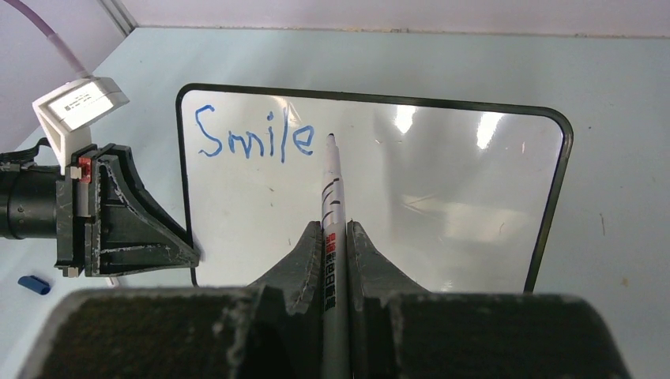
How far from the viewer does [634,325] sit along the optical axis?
28.9 centimetres

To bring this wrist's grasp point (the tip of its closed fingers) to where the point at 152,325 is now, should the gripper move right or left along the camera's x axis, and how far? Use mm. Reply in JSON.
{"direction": "left", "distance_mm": 17}

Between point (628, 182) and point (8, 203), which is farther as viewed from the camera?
point (628, 182)

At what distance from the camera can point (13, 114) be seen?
0.608 meters

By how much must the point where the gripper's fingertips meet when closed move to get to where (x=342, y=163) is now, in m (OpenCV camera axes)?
(0.004, -0.038, 0.109)

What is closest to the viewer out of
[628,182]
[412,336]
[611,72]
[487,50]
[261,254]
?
[412,336]

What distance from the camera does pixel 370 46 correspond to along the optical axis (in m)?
0.563

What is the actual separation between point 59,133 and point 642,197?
0.530 m

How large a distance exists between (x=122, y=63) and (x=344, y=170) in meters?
0.647

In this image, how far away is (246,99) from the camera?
0.265 meters

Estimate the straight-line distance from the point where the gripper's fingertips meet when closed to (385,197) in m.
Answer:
0.114

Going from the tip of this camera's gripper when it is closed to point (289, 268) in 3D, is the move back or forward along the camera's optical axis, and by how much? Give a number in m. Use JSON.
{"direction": "back", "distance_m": 0.059}

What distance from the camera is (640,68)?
1.457 feet

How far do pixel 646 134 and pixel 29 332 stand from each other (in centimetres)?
74.0

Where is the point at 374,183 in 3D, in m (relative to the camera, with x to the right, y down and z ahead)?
(0.027, -0.006, 0.256)

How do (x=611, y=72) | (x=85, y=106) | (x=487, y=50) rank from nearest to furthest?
1. (x=85, y=106)
2. (x=611, y=72)
3. (x=487, y=50)

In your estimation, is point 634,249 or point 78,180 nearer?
point 78,180

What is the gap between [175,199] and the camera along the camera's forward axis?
0.454 metres

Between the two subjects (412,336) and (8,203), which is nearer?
(412,336)

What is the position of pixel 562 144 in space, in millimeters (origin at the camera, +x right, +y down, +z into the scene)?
(142, -30, 213)

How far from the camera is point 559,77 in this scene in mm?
458

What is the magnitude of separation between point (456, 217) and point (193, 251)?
0.234 m

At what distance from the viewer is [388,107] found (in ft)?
0.783

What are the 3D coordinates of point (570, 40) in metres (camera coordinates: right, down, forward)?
(0.341, -0.221, 0.494)

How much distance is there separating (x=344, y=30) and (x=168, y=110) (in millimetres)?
333

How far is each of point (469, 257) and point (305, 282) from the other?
0.201 meters

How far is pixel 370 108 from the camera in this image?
0.242m
